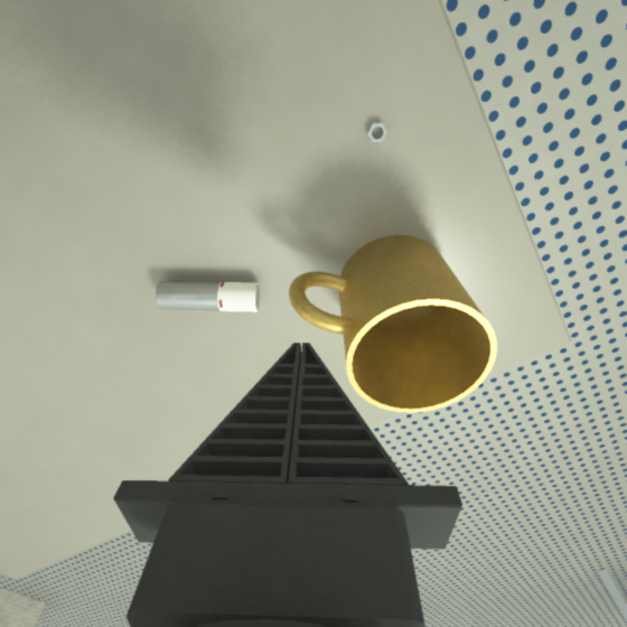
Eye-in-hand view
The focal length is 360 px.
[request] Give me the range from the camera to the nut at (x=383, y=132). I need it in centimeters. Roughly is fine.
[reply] 20cm
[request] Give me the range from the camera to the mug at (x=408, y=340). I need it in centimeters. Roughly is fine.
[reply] 27cm
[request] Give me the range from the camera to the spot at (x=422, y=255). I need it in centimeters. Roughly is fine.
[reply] 22cm
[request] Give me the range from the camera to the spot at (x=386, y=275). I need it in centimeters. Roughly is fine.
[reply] 20cm
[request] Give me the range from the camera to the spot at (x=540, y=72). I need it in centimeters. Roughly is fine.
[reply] 72cm
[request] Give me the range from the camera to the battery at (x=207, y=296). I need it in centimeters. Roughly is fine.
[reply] 25cm
